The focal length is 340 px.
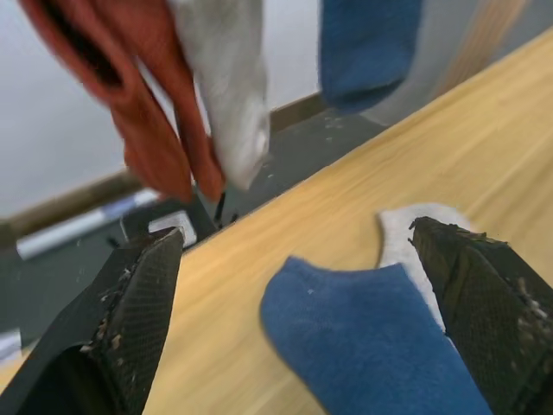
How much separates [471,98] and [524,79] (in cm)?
7.6

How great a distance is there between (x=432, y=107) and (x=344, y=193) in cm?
16.1

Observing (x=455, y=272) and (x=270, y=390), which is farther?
(x=270, y=390)

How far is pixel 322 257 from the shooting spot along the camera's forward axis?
0.226 m

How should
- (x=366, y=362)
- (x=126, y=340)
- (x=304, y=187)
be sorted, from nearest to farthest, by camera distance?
(x=126, y=340), (x=366, y=362), (x=304, y=187)

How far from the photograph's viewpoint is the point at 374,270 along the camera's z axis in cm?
21.1

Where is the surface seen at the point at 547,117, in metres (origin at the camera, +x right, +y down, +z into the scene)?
(0.271, -0.089, 0.333)

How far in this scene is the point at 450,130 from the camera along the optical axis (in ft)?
1.063

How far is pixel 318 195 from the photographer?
0.263m

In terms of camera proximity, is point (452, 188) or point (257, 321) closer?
point (257, 321)

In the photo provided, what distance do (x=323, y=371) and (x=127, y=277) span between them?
0.138m

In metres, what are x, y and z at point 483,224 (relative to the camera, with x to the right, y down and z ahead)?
(0.158, 0.013, 0.255)

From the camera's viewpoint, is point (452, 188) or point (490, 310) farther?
point (452, 188)

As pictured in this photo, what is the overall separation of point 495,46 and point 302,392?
18.41 inches

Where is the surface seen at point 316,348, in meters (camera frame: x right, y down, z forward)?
(0.022, 0.076, 0.181)

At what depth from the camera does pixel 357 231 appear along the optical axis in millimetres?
243

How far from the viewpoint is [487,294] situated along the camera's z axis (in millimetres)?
70

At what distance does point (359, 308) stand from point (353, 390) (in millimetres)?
44

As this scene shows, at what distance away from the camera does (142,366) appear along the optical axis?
6.9cm

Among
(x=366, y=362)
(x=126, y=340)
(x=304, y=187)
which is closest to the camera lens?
(x=126, y=340)

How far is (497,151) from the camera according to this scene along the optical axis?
1.009 ft

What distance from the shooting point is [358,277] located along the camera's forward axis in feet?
0.678

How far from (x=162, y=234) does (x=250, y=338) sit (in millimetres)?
122
